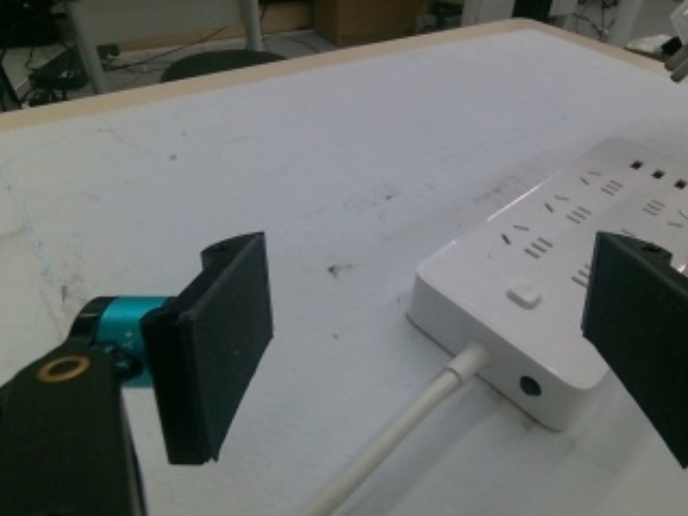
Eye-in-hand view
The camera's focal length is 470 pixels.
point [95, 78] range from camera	156.8 centimeters
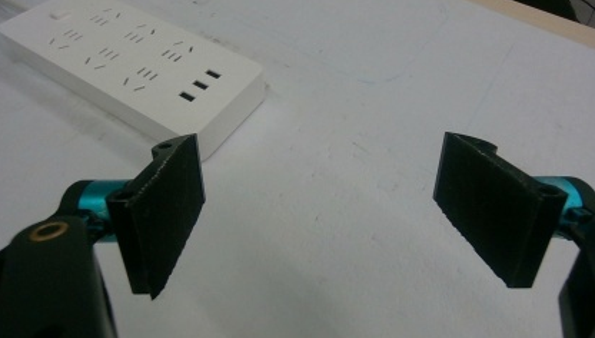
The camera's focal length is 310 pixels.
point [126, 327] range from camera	16.4 centimeters
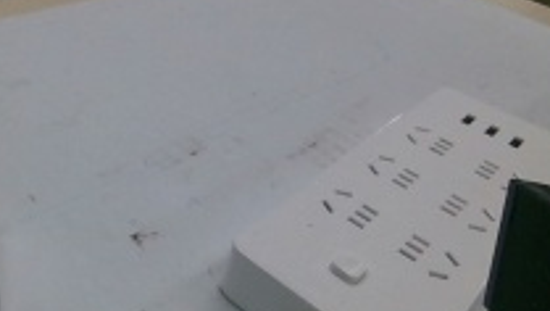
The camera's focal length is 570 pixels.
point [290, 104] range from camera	38.9 centimeters
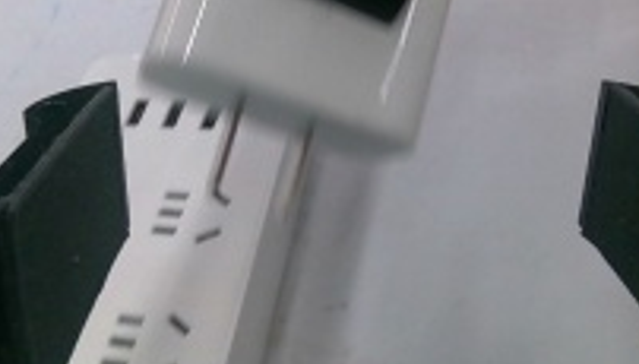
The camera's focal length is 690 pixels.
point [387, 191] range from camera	24.3 centimeters
